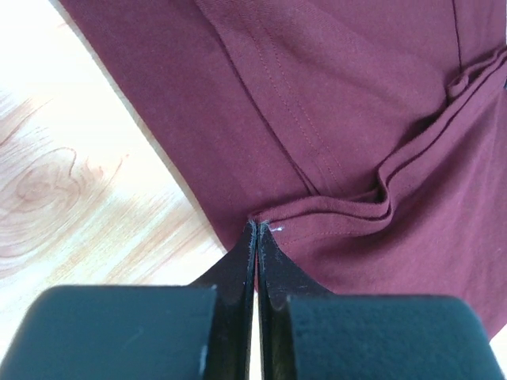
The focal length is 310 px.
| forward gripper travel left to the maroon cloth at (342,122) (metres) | 0.062 |
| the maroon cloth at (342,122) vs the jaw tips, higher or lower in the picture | higher |
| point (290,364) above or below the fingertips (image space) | below |
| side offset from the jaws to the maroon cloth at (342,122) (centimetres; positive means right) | 4.8 |
